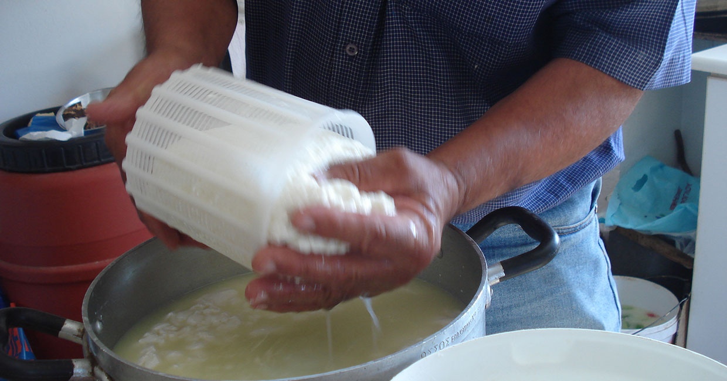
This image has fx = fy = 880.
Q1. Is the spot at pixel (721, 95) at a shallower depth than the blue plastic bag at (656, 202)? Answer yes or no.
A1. yes

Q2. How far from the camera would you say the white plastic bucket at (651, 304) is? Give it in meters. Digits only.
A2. 1.33

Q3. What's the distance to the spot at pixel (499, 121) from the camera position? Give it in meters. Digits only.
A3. 0.62

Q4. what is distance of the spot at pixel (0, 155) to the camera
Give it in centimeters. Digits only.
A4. 100

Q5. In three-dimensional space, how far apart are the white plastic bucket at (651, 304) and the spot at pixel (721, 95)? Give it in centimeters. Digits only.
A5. 40

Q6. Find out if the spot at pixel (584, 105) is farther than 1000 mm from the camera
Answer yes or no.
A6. no

